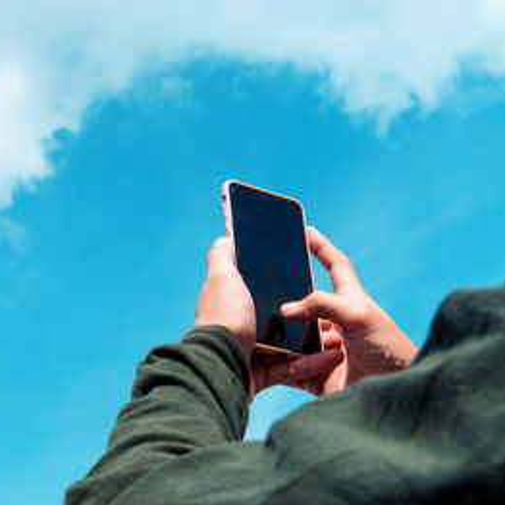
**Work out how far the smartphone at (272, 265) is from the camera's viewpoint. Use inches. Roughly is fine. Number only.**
44

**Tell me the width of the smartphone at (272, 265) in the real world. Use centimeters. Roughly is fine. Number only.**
6

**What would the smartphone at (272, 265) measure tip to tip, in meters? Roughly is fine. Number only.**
0.15

